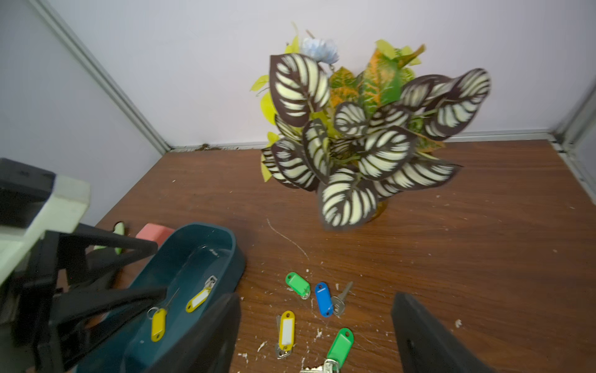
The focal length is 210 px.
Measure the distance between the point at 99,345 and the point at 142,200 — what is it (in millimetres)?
591

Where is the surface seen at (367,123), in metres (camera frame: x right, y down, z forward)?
(0.051, -0.051, 0.178)

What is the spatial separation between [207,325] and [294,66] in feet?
0.652

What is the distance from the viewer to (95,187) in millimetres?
656

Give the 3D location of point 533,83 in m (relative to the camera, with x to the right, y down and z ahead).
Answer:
(0.439, -0.190, 0.406)

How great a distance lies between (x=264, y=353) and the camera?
30.6 cm

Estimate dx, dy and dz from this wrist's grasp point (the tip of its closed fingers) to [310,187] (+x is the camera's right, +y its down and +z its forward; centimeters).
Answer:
(0.2, -5.1, 11.2)

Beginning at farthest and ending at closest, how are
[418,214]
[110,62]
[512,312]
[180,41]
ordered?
[110,62] → [180,41] → [418,214] → [512,312]

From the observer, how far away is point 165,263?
39.8 cm

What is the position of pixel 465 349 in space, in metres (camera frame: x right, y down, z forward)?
(0.048, 0.046, 0.063)

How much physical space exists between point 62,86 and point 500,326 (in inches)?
42.09

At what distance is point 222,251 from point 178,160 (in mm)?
506

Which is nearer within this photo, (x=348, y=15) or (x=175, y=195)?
(x=348, y=15)

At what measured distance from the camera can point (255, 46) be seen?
47.5 cm

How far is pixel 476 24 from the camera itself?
36.6 centimetres

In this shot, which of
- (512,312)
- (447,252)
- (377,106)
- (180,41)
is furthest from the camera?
(180,41)

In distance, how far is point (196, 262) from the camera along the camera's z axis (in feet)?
1.418

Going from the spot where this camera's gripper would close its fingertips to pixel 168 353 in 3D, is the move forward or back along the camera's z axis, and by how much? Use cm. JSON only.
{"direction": "back", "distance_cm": 3.6}

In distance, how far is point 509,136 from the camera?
46.9cm

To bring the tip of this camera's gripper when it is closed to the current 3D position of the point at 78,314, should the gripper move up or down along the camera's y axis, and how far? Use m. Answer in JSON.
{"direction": "down", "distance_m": 0.038}

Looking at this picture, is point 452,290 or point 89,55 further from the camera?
point 89,55

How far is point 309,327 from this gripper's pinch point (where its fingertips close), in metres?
0.263

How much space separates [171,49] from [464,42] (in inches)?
25.88

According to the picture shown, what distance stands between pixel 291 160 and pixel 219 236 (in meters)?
0.296

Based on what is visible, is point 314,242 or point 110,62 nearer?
point 314,242

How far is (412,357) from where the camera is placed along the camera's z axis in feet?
0.258

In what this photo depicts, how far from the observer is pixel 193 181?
0.661 m
